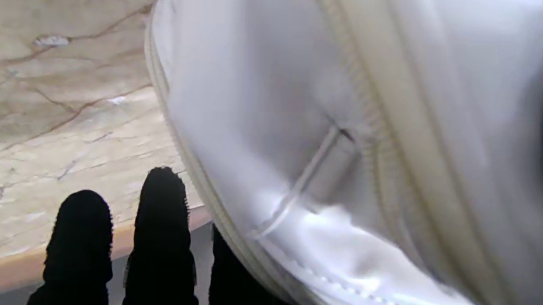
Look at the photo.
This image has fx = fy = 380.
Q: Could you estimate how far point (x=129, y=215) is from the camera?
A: 38.0 cm.
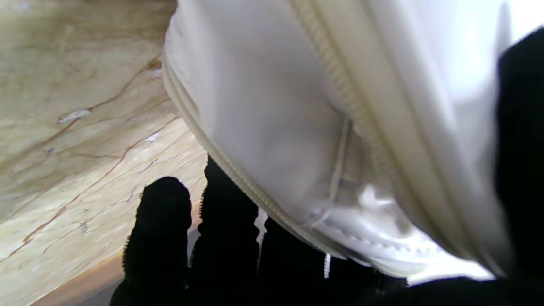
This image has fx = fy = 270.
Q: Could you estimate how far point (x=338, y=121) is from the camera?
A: 6.9 cm.
